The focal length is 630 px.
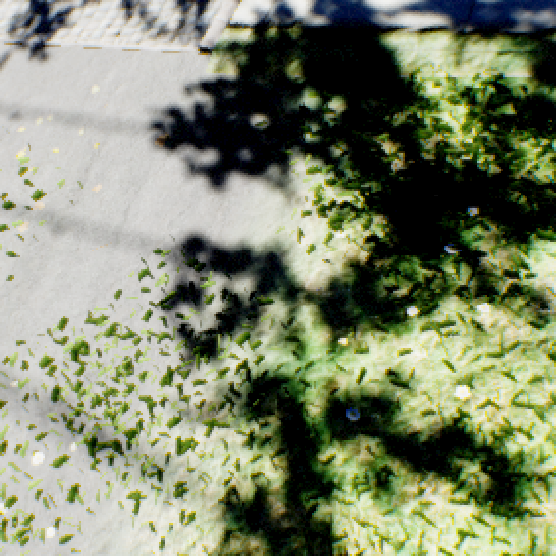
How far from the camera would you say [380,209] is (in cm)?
462

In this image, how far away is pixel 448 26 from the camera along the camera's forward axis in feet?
17.4

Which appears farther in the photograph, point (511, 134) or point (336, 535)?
point (511, 134)

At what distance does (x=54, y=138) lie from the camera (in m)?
5.86

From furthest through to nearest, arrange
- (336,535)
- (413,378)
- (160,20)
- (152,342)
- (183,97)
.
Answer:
(160,20)
(183,97)
(152,342)
(413,378)
(336,535)

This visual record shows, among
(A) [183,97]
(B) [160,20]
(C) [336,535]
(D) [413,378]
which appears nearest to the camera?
(C) [336,535]

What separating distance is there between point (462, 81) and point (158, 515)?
386cm

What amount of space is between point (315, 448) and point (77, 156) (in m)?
3.50

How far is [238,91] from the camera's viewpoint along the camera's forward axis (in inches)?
221

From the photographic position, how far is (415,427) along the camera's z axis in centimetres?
386

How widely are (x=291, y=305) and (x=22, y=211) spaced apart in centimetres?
275

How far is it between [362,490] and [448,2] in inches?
156

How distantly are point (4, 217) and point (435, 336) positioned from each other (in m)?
3.81

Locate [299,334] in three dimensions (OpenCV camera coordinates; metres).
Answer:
(0.10, 0.37, 4.29)

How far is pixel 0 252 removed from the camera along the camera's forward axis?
523 centimetres

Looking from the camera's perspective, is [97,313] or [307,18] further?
[307,18]

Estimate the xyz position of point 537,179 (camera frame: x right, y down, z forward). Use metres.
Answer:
(1.63, -0.65, 4.52)

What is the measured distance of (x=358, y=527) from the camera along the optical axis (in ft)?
11.6

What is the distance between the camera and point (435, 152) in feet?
15.6

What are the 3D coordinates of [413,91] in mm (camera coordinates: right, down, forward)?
(995, -1466, 5177)

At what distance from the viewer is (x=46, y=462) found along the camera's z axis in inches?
163

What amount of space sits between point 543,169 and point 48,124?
171 inches

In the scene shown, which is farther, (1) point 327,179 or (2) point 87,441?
(1) point 327,179
